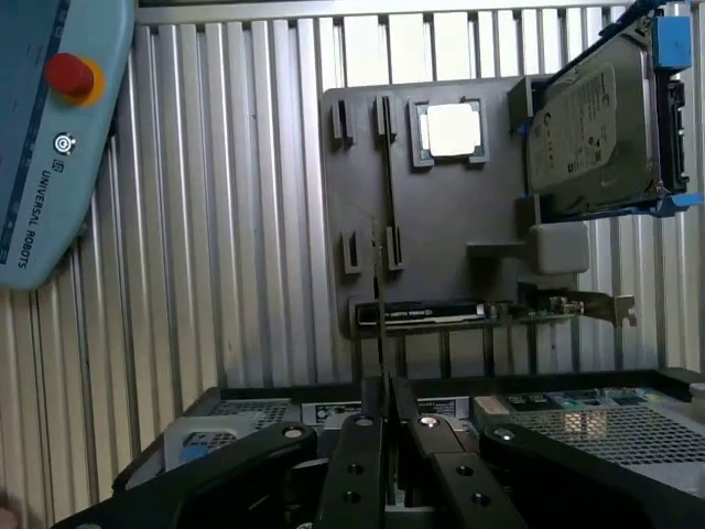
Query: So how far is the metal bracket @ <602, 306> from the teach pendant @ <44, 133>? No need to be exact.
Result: Around 420 mm.
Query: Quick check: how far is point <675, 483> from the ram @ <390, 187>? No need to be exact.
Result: Somewhere around 269 mm.
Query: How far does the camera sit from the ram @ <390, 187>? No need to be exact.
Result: That's 370 mm.
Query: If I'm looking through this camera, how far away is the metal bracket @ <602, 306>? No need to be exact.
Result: Roughly 275 mm.
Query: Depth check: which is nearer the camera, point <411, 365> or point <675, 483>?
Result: Point <675, 483> is closer to the camera.
